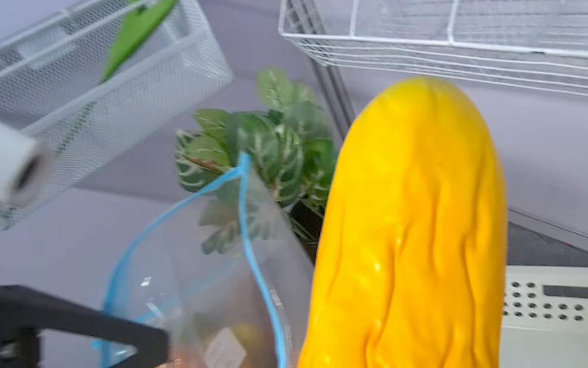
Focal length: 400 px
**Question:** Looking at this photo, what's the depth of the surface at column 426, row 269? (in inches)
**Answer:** It's 3.0 inches away.

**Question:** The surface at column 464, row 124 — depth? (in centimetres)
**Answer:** That's 8.6 centimetres.

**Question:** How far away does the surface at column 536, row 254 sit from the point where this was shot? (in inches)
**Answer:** That's 17.8 inches.

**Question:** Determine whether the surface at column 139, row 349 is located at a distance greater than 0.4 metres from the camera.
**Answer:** nope

